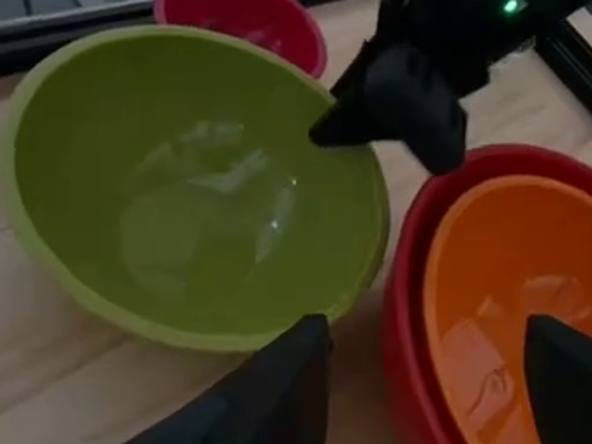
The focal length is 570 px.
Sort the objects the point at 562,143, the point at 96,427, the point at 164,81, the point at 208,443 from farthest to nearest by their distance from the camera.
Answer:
the point at 562,143
the point at 164,81
the point at 96,427
the point at 208,443

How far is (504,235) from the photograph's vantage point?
0.35 meters

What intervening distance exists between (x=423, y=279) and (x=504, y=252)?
0.362 feet

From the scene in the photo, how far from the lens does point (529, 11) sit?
0.26m

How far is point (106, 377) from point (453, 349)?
200 millimetres

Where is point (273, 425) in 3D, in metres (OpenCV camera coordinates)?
(-0.002, 0.024, 0.067)

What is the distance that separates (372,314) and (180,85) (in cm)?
18.3

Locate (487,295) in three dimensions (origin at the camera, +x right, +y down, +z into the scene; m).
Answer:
(0.127, 0.049, 0.366)

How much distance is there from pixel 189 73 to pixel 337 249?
0.437 ft

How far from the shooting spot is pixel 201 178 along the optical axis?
1.175ft

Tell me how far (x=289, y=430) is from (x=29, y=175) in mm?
233

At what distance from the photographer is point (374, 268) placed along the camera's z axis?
294mm

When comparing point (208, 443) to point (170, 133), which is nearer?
point (208, 443)

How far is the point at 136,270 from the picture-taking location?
1.070 ft

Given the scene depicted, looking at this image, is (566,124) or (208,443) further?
(566,124)

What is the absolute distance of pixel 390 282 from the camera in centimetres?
26.7

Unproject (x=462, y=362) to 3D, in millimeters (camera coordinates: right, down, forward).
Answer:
(106, 90, 351)

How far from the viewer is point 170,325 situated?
0.936 ft

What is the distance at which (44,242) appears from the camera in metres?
0.25

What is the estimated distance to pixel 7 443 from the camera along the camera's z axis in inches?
10.81

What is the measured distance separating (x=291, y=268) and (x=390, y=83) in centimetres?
13.3

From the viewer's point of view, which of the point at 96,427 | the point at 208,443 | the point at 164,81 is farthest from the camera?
the point at 164,81

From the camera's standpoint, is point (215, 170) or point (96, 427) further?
point (215, 170)
